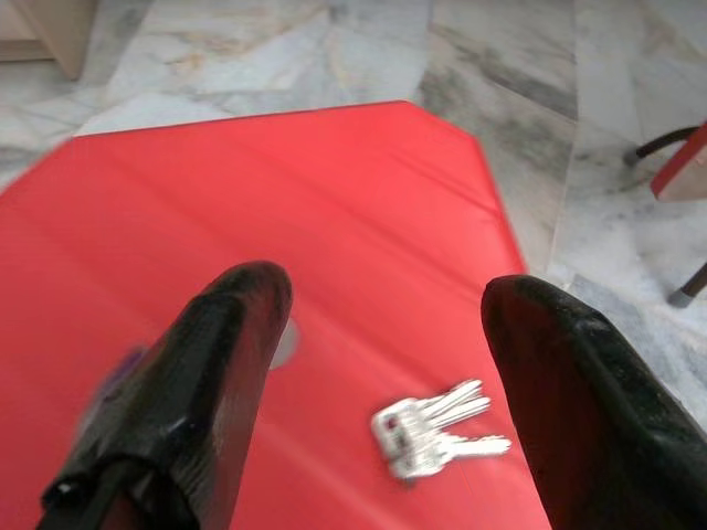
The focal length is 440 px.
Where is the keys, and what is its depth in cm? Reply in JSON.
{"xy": [432, 430], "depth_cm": 18.9}
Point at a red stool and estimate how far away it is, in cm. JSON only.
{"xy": [331, 221], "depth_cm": 23.7}
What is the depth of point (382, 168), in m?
0.254
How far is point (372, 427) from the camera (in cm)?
19.0
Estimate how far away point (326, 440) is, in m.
0.187
